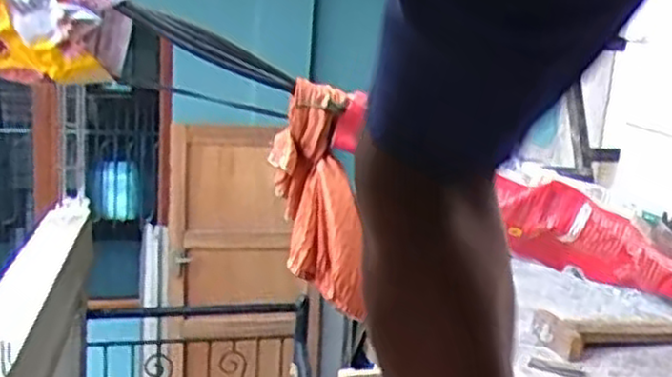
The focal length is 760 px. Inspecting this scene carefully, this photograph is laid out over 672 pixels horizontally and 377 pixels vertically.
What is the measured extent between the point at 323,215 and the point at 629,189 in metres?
1.135

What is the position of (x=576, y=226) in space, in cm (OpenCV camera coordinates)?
(43.8, 6.9, 139.9)

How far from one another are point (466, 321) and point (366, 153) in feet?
0.339

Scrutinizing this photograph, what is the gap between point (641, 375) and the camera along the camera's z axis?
1520 millimetres

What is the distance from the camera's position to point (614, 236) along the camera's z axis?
1.422 metres

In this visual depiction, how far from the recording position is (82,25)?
1.237 metres

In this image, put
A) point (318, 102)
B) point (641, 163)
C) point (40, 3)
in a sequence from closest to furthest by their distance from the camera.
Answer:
1. point (40, 3)
2. point (318, 102)
3. point (641, 163)

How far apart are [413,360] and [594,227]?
111.0 centimetres

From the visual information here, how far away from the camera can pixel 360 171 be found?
416mm

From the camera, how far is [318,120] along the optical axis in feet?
4.450

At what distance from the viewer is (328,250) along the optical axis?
140.2 cm

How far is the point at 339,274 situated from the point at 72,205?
162.6 cm

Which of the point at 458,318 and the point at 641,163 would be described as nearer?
the point at 458,318

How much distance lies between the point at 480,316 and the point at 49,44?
1030mm

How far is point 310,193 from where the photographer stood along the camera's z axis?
1.389 m

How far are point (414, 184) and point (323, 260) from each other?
1.015 m

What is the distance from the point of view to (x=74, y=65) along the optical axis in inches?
50.22

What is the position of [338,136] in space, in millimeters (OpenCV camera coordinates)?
(5, -94, 1380)

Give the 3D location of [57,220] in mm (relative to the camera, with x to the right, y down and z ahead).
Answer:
(-951, 109, 2583)

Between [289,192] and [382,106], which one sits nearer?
[382,106]

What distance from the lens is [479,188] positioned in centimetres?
40.5

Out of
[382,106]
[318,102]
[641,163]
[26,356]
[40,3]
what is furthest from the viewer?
[641,163]

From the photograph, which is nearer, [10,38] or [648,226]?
[10,38]
